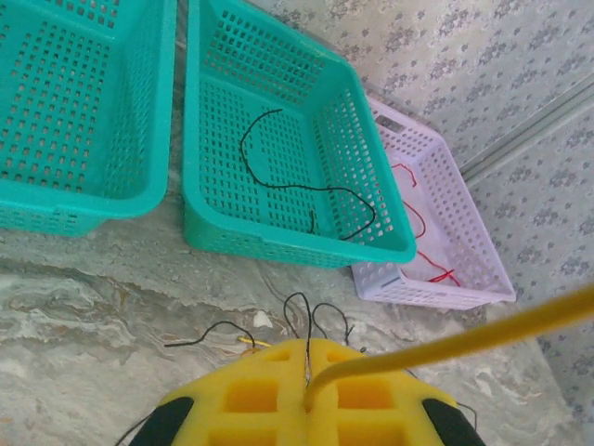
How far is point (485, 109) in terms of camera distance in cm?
75.4

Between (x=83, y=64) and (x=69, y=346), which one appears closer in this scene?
(x=69, y=346)

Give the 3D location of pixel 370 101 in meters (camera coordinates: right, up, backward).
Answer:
(0.114, 0.200, -0.596)

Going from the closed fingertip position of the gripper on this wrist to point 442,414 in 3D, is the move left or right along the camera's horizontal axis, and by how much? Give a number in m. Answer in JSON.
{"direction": "right", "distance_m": 0.022}

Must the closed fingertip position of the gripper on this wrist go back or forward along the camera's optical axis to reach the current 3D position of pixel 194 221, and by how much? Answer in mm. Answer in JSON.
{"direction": "forward", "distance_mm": 229}

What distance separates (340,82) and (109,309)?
0.445 meters

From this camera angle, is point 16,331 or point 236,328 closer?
point 16,331

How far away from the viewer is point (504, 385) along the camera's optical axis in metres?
0.547

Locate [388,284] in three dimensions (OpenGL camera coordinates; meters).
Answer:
(0.100, -0.070, -0.420)

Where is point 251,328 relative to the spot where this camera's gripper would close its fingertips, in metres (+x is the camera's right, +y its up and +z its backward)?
(-0.050, -0.068, -0.267)

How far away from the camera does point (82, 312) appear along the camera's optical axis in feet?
0.931

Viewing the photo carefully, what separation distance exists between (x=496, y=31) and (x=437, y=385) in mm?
563

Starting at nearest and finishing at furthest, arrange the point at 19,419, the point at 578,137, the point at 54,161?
the point at 19,419, the point at 54,161, the point at 578,137

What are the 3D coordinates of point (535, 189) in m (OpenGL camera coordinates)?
(0.516, 0.076, -0.797)

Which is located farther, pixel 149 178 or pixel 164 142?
pixel 164 142

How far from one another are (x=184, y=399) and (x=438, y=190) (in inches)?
26.64

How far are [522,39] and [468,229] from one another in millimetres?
342

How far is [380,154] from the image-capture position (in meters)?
0.469

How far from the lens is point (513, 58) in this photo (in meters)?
0.651

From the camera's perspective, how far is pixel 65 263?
29.5 centimetres

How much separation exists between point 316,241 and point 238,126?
25.1 cm

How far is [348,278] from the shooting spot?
1.553 ft

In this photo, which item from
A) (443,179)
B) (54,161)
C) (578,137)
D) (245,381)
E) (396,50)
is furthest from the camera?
(578,137)

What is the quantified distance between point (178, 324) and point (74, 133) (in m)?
0.213

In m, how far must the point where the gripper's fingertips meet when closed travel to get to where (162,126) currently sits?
0.250

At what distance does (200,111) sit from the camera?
47.1cm

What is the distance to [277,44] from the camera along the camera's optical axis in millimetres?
512
